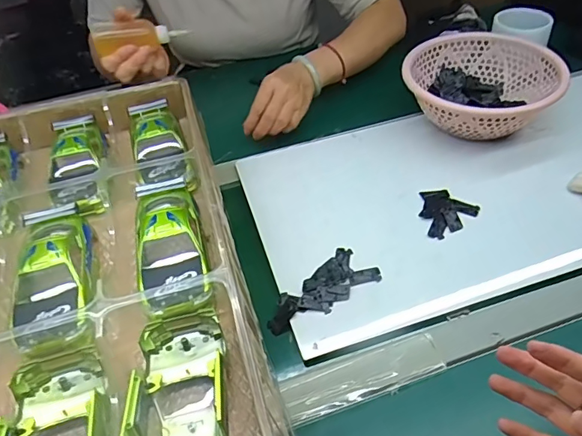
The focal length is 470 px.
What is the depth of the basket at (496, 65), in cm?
64.2
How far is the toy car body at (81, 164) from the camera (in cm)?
44.7
